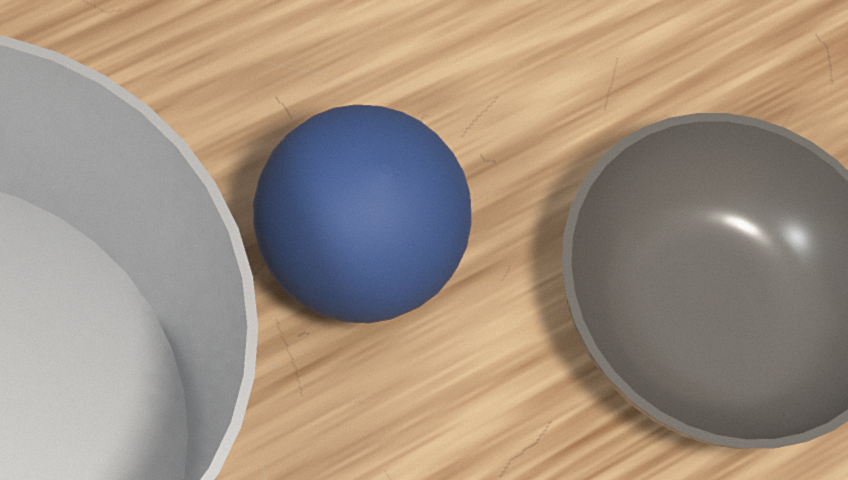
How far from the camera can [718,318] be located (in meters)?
0.926

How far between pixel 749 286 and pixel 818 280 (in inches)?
0.89

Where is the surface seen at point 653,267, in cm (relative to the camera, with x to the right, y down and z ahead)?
(7.4, 0.9, 92.8)

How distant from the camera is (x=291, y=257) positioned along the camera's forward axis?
857 millimetres

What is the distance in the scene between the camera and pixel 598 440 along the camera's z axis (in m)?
0.905

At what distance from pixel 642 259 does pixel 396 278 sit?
10.8 cm

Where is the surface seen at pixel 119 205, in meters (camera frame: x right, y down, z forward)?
(-0.091, -0.010, 0.858)

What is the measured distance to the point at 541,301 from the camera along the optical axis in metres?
0.919

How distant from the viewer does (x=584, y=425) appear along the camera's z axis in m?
0.906

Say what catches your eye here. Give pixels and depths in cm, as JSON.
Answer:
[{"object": "ball", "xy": [362, 213], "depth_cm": 84.6}]

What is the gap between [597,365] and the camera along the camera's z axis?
88.2cm

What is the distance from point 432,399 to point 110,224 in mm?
115

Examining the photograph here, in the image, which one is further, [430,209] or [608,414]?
[608,414]

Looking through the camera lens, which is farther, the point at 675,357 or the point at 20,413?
the point at 675,357

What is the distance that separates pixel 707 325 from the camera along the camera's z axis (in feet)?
3.033

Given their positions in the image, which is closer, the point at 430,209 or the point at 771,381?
the point at 430,209

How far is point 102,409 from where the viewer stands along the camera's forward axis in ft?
2.846
